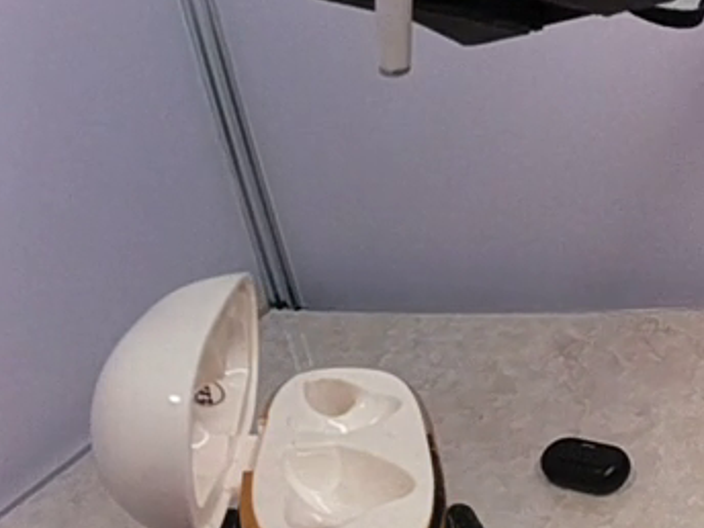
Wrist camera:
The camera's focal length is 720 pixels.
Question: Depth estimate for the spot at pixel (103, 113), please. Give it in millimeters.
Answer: about 770 mm

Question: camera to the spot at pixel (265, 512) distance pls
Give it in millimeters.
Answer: about 72 mm

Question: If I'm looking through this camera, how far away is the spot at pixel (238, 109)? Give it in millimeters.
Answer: about 931 mm

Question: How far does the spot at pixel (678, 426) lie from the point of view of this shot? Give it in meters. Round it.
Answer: about 0.51 m

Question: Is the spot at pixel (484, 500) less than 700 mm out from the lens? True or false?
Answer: true

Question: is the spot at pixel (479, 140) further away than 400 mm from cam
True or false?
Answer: true

